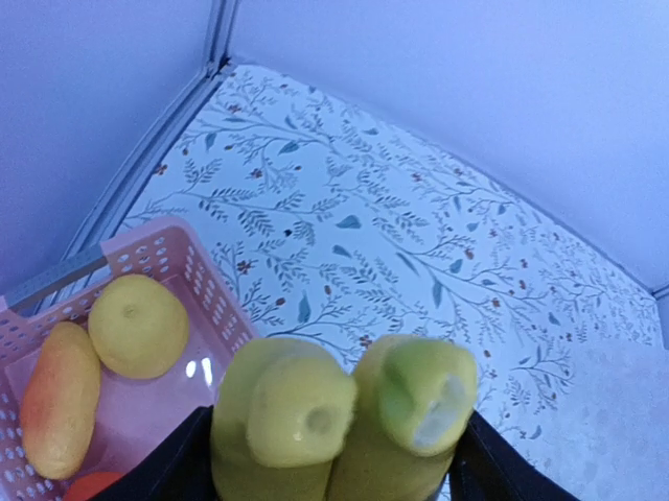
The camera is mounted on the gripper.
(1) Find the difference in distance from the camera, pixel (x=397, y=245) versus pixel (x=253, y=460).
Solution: 343 mm
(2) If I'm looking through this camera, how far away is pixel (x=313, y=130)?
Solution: 448 mm
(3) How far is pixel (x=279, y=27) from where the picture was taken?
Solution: 439 mm
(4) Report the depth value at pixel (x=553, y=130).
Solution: 469 mm
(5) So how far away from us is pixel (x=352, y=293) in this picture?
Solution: 360 mm
